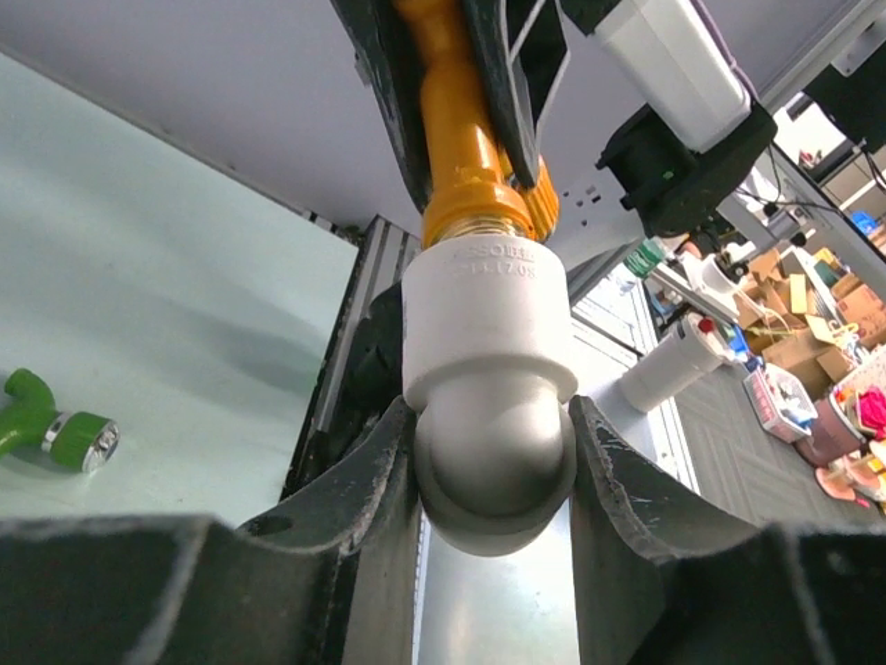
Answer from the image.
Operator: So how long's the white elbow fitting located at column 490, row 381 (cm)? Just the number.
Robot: 6.4
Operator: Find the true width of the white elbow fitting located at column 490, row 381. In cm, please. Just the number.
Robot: 3.4
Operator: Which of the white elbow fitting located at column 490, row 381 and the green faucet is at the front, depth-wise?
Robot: white elbow fitting
